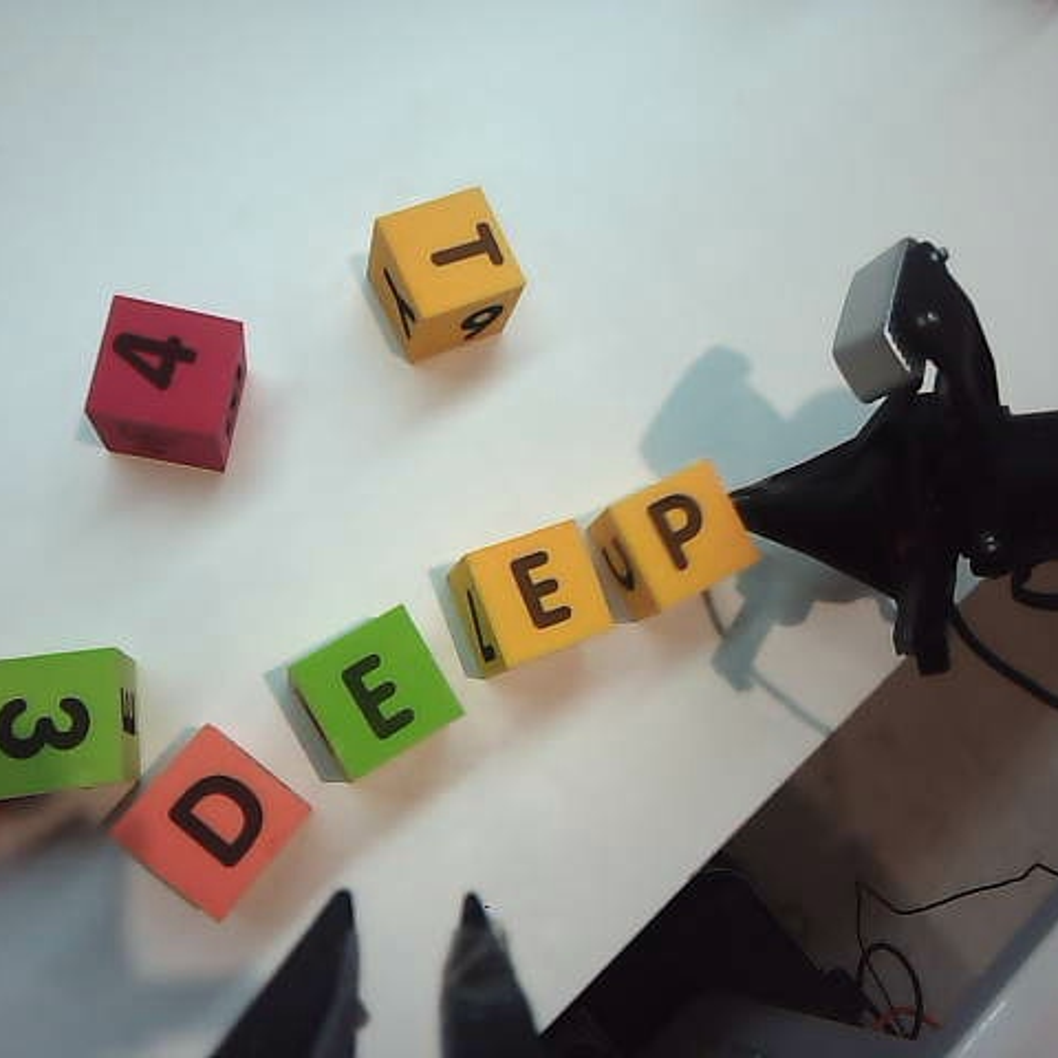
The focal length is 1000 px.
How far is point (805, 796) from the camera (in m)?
1.228
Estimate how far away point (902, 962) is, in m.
1.128
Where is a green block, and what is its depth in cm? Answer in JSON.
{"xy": [375, 693], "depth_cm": 38.6}
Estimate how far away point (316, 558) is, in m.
0.442
